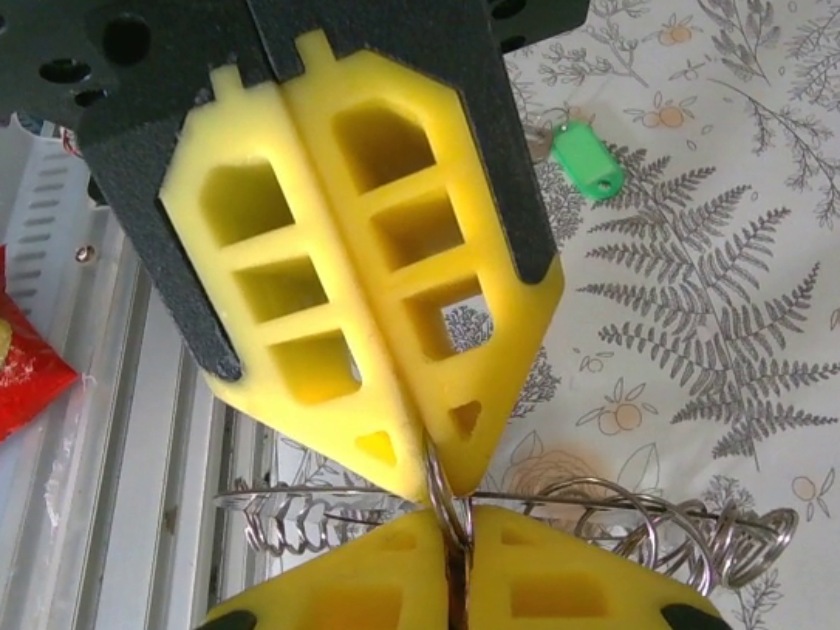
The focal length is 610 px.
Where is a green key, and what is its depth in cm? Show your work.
Location: (596, 175)
Endpoints: (568, 174), (605, 148)
Apparent span = √((605 − 568)² + (174 − 148)²) = 45 px
True span ≈ 2.2 cm
Depth = focal length × true span ÷ apparent span = 610 × 2.2 ÷ 45 = 29.8 cm
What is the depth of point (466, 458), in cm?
8.7
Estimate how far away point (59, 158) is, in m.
0.337
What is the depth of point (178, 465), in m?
0.256
